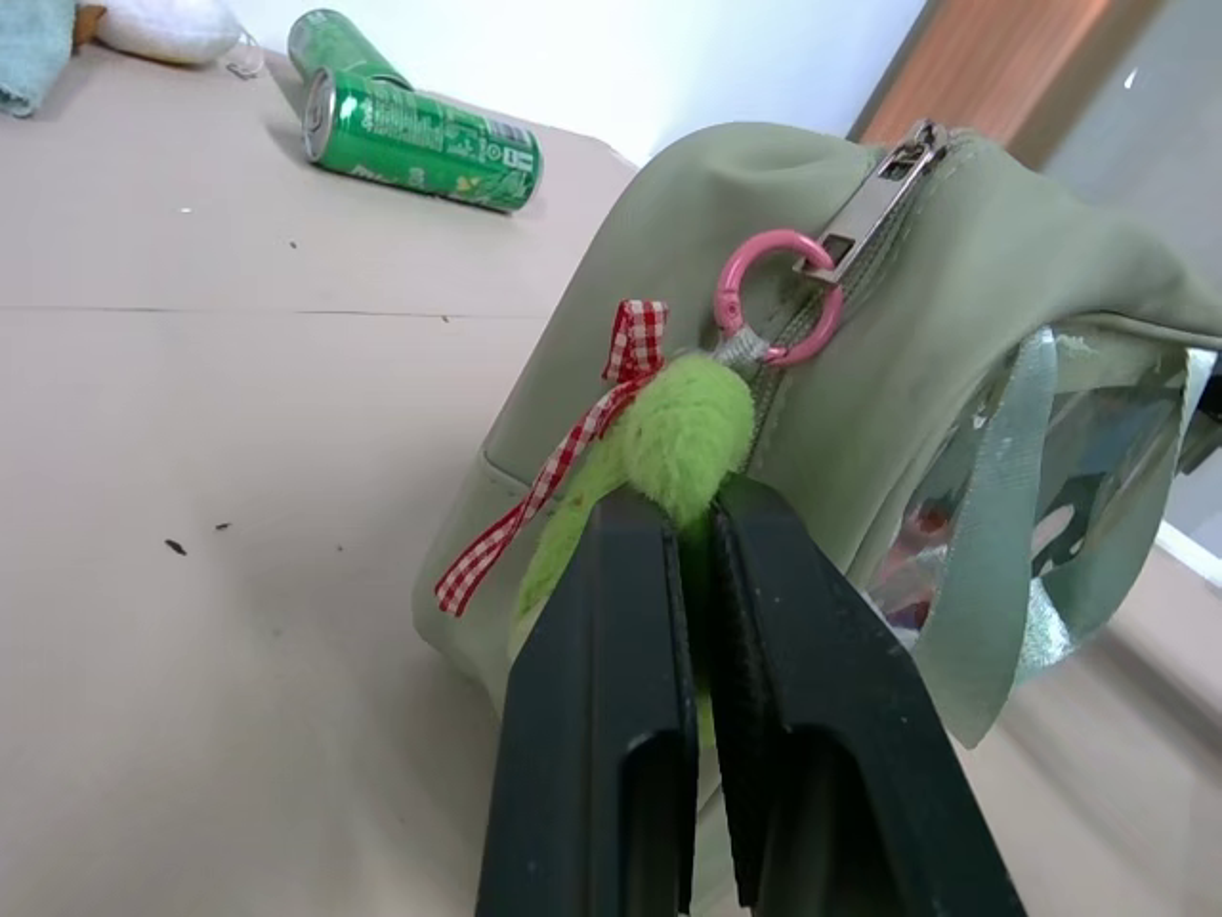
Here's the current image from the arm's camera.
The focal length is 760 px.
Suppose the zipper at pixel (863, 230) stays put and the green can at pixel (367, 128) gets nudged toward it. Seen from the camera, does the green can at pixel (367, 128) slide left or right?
right

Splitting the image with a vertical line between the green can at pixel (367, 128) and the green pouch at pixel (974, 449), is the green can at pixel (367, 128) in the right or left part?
left

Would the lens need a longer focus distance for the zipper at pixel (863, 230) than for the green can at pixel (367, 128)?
no

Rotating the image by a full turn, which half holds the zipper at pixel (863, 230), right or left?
right

